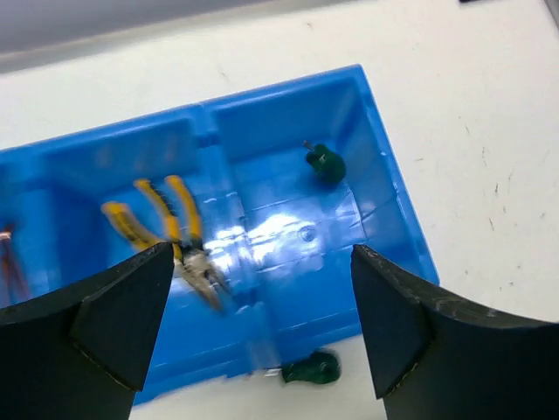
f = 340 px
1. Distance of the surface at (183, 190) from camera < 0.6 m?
Yes
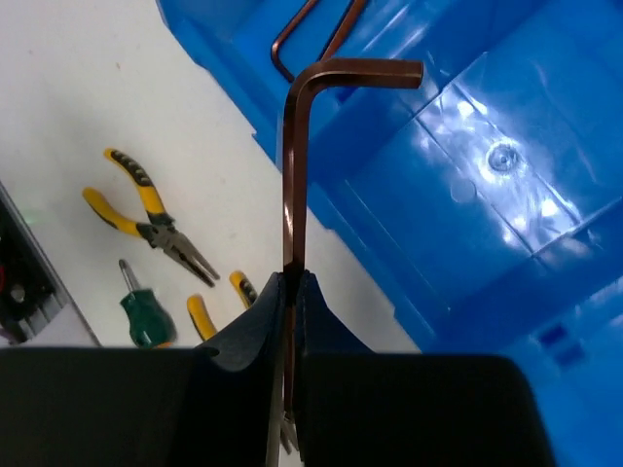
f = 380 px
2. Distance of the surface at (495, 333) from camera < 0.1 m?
No
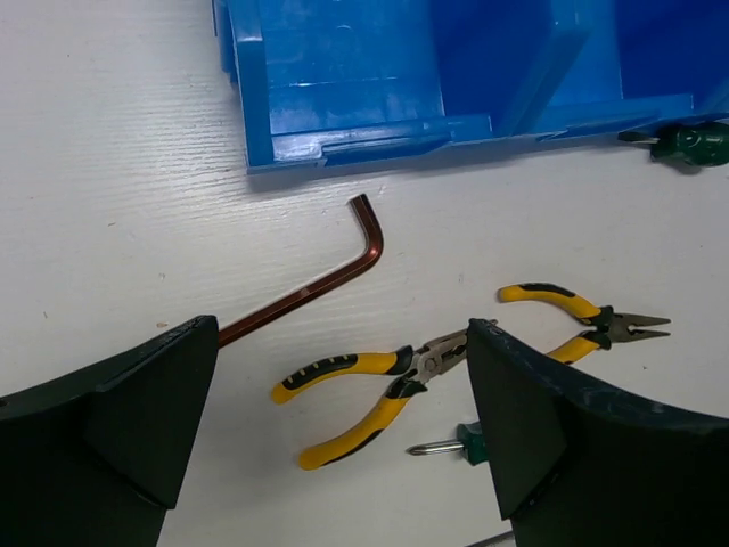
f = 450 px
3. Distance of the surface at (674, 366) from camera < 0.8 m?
Yes
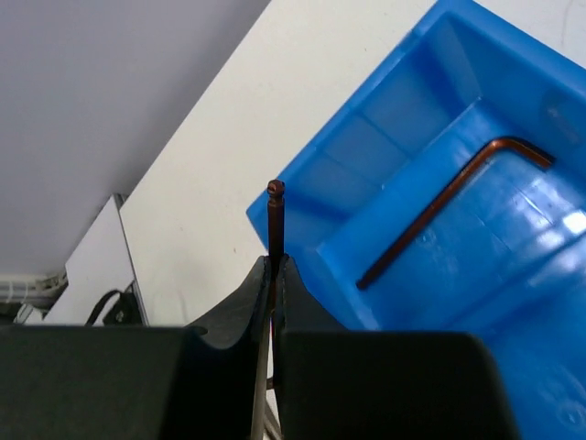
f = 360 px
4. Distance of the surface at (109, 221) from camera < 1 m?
Yes
